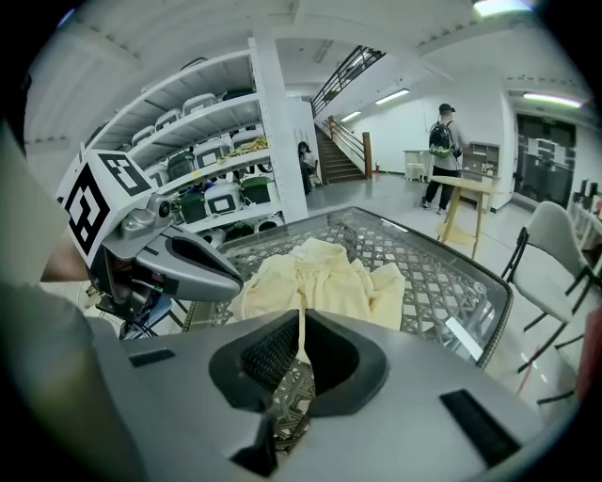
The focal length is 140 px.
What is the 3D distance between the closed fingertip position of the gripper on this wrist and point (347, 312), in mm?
89

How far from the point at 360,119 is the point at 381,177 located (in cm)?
246.9

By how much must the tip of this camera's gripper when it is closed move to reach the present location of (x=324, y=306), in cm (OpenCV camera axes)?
(3.6, 3.3, 6.9)

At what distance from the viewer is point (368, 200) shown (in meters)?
2.340

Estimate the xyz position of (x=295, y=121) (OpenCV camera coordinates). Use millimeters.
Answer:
(-146, -2613, 2589)

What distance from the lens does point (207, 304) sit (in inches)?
10.70

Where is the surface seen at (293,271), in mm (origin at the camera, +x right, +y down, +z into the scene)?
(-14, 52, 238)

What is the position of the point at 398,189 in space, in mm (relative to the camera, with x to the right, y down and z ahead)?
(2087, -1117, 2664)

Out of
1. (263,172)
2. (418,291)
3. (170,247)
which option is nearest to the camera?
(170,247)

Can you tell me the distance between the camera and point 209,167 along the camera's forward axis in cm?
84.9

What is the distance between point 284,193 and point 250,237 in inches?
25.77

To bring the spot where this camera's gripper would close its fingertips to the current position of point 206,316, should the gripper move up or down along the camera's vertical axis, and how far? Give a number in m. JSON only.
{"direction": "down", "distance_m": 0.106}

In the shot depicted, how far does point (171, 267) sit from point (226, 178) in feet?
5.687

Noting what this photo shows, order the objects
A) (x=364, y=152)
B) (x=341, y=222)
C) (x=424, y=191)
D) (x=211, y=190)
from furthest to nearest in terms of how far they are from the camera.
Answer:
(x=364, y=152), (x=424, y=191), (x=211, y=190), (x=341, y=222)

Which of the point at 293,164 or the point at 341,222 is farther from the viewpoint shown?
the point at 293,164

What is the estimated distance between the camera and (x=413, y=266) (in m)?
0.270

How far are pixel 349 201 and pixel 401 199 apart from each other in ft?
3.320

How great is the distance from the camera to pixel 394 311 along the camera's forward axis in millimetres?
162

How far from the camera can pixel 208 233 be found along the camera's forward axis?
4.439 feet

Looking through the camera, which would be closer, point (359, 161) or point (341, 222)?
point (341, 222)

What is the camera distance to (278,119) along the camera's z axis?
1.070 meters

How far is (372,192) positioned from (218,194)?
2.760 m

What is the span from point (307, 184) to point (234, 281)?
2.905 metres

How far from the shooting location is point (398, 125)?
2877 millimetres

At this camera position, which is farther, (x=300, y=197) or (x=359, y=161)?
(x=359, y=161)

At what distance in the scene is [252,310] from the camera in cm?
18.5

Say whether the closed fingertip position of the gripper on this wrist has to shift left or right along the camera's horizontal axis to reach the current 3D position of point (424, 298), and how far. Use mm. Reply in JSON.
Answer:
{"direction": "right", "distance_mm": 227}
